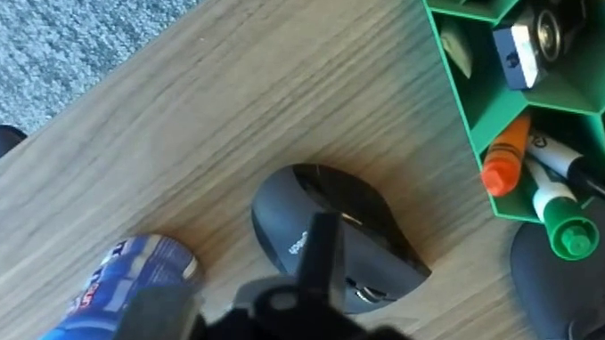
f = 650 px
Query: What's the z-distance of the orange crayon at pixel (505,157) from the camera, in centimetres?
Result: ~23.8 centimetres.
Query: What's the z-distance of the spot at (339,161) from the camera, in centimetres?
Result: ~35.9 centimetres.
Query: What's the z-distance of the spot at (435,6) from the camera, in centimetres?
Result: ~26.4 centimetres.
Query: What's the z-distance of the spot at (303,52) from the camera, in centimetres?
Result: ~33.8 centimetres.
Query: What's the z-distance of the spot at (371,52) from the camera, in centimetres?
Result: ~33.3 centimetres.
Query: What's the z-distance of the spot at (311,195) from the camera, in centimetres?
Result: ~34.2 centimetres.
